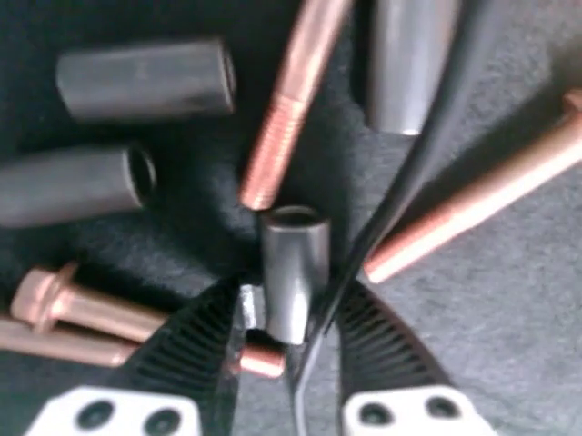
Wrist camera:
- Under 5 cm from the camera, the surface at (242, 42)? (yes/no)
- No
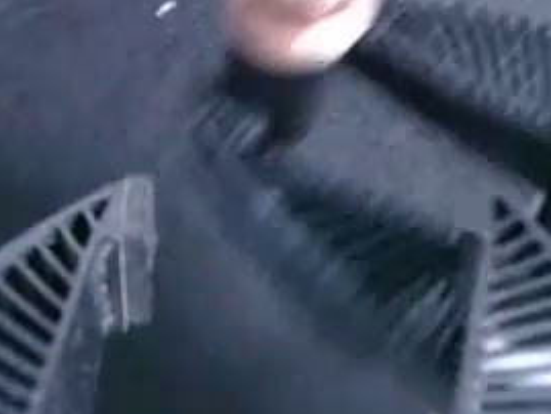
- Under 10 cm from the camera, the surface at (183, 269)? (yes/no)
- No
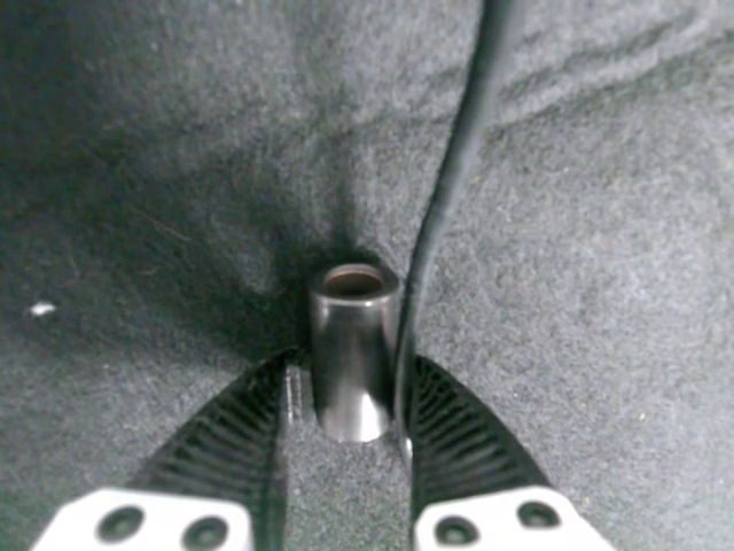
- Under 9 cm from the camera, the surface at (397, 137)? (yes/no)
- No
